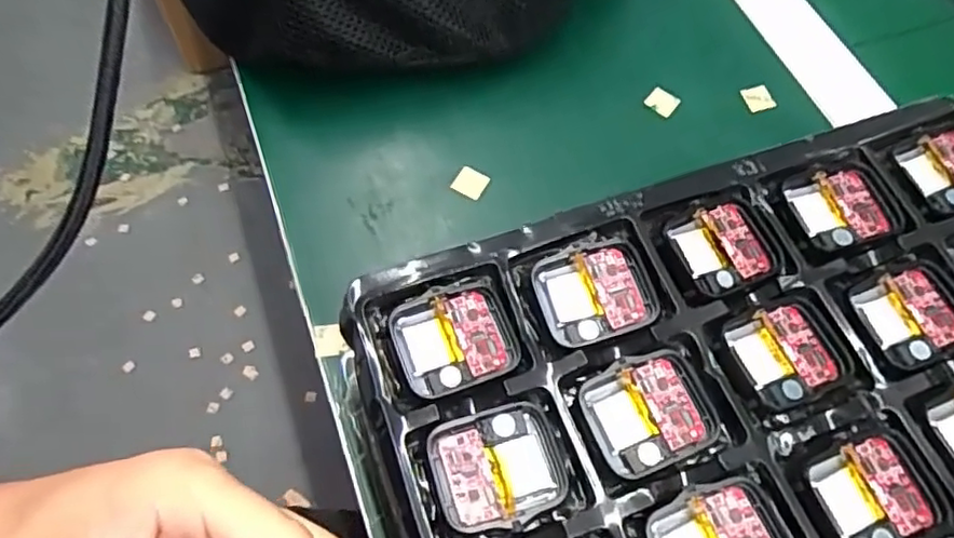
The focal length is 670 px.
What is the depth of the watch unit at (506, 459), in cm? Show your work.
Edges: (436, 491), (562, 454)
Actual span ≈ 4.4 cm
Span in pixels = sqrt((562 - 436)^2 + (491 - 454)^2) = 131 px
Distance from the camera = focal length * actual span / span in pixels = 670 * 4.4 / 131 = 22.5 cm
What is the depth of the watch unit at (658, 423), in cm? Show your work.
Edges: (597, 443), (702, 389)
Actual span ≈ 4.1 cm
Span in pixels = sqrt((702 - 597)^2 + (443 - 389)^2) = 118 px
Distance from the camera = focal length * actual span / span in pixels = 670 * 4.1 / 118 = 23.3 cm
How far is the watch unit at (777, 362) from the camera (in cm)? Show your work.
Edges: (762, 307), (813, 401)
Actual span ≈ 3.9 cm
Span in pixels = sqrt((813 - 762)^2 + (401 - 307)^2) = 107 px
Distance from the camera = focal length * actual span / span in pixels = 670 * 3.9 / 107 = 24.4 cm
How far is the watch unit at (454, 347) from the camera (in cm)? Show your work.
Edges: (398, 359), (509, 321)
Actual span ≈ 4.2 cm
Span in pixels = sqrt((509 - 398)^2 + (359 - 321)^2) = 117 px
Distance from the camera = focal length * actual span / span in pixels = 670 * 4.2 / 117 = 24.1 cm
